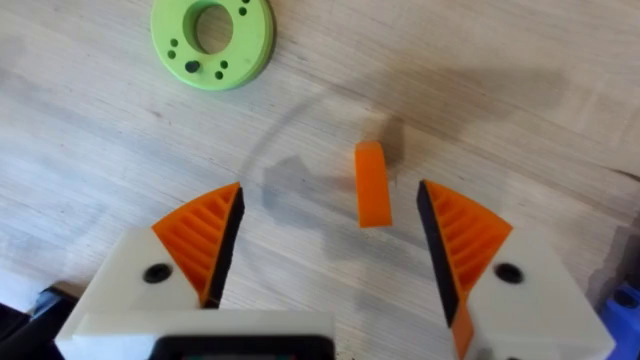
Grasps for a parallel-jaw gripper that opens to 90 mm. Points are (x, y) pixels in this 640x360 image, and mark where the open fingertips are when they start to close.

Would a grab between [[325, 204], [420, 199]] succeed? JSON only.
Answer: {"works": true}

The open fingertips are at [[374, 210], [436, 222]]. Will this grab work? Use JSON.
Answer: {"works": false, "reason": "finger_hits_object"}

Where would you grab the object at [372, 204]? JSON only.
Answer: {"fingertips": [[338, 184], [402, 181]]}

